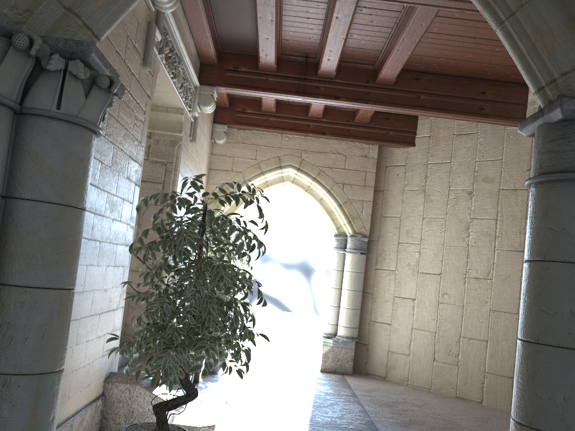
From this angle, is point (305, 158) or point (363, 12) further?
point (305, 158)

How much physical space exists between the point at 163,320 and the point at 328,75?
3509 mm

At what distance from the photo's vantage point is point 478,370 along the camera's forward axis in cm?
623

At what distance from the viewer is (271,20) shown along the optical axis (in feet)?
15.1

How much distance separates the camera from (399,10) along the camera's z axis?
457 centimetres

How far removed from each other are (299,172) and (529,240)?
567cm

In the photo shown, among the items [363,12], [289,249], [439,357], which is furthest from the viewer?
[289,249]

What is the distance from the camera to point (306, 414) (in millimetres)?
4786

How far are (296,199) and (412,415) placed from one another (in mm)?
4590

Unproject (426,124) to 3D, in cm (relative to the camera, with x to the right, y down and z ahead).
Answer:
(173, -113, 717)

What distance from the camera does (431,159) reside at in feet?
23.1

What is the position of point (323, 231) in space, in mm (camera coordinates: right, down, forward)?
(581, 264, 9111)

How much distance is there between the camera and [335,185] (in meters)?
7.29

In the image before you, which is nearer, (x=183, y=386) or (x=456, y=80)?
(x=183, y=386)

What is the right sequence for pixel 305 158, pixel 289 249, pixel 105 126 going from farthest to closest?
pixel 289 249
pixel 305 158
pixel 105 126

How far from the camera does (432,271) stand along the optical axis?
6.79 m

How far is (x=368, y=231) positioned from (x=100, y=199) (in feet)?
15.4

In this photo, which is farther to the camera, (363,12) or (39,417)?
(363,12)

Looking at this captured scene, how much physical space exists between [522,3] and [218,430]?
11.2ft

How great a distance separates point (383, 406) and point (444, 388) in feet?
4.31

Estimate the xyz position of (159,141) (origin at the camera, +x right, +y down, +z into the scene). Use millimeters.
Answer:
(-1172, -677, 5222)

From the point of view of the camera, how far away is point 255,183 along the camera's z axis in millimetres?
7340

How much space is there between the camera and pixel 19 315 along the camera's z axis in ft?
4.91
